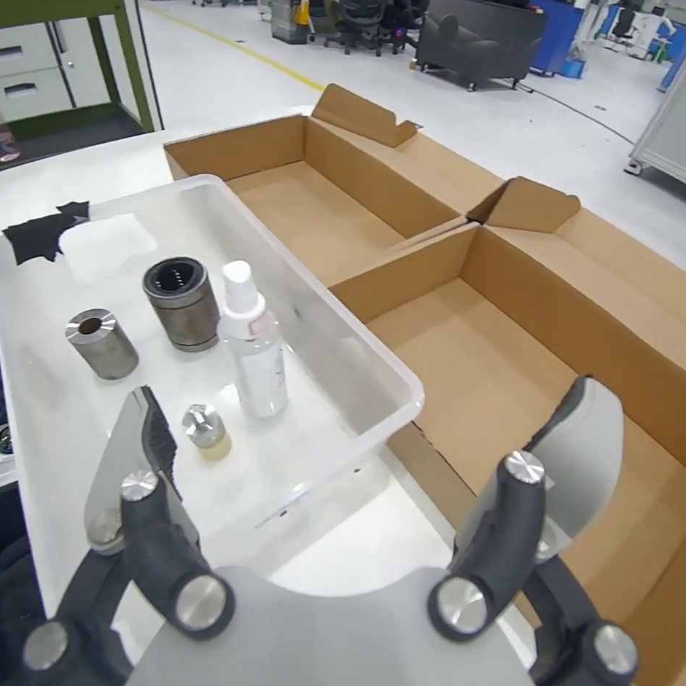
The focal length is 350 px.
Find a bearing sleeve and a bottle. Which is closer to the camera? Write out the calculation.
Bearing sleeve: at (178, 305), depth ≈ 27.8 cm
Bottle: at (255, 349), depth ≈ 21.8 cm
Comparison: 21.8 < 27.8
Closer to the camera: bottle
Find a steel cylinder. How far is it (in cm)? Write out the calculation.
Position in the image: (101, 343)
Opposite edges: (79, 314), (130, 373)
Size in pixels = √((130 - 79)² + (373 - 314)²) = 78 px
Physical size ≈ 6.2 cm
Distance from the camera = focal length × physical size / size in pixels = 350 × 6.2 / 78 = 27.8 cm
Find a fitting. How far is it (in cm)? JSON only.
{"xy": [205, 426], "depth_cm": 24.0}
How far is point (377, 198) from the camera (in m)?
0.456
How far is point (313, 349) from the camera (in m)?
0.298
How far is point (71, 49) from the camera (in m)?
1.247
